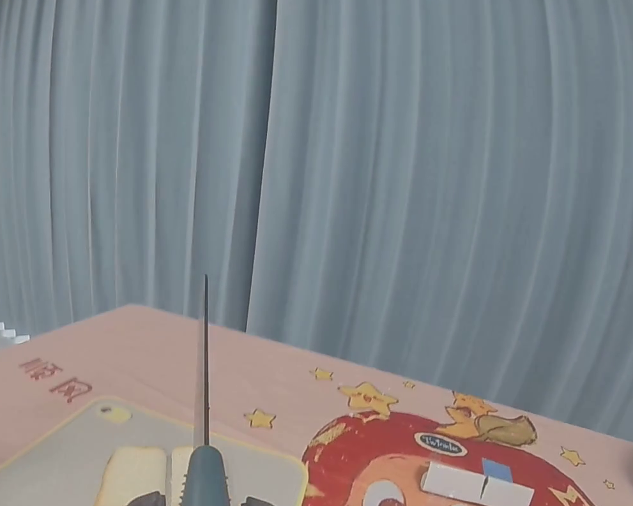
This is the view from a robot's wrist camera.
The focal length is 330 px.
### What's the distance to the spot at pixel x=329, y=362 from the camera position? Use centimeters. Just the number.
53.2

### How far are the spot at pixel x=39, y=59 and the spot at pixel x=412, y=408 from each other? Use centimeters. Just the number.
218.2

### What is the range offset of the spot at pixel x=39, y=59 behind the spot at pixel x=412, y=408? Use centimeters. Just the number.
86.5

